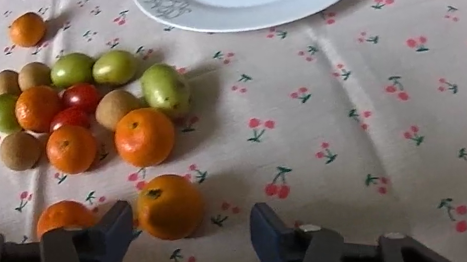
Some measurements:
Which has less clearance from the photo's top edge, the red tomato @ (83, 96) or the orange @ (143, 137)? the red tomato
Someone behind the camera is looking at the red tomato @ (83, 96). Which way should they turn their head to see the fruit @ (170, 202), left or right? right
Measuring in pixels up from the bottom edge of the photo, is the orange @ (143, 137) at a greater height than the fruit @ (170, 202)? yes
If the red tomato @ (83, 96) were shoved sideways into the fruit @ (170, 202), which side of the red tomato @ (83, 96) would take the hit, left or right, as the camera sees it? right
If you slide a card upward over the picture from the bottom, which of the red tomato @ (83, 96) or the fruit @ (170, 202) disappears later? the red tomato
